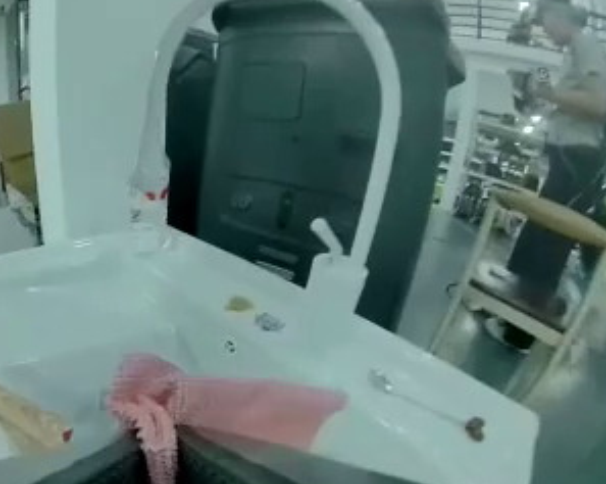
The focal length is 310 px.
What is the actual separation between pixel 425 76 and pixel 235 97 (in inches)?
16.05

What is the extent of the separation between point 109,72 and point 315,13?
43.1cm

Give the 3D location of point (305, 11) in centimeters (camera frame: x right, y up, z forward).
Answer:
(4.0, 47.7, 60.4)

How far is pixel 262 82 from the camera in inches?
26.71

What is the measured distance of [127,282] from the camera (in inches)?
19.66

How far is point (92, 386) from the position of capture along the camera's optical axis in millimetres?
306

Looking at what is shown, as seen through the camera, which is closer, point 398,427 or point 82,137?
point 398,427

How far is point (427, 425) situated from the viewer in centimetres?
31.1

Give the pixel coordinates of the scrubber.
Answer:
(180, 419)

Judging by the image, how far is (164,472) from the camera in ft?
0.253

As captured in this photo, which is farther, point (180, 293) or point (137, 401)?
point (180, 293)

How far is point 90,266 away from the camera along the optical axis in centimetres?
45.0

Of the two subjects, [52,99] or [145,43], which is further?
[145,43]

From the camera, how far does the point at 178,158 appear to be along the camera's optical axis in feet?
3.195

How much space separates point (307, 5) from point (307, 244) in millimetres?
506

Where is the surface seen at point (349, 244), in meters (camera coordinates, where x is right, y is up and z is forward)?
(0.101, -0.004, 0.705)

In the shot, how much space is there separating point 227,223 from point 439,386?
59.8 centimetres

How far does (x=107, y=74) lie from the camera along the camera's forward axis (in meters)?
0.465
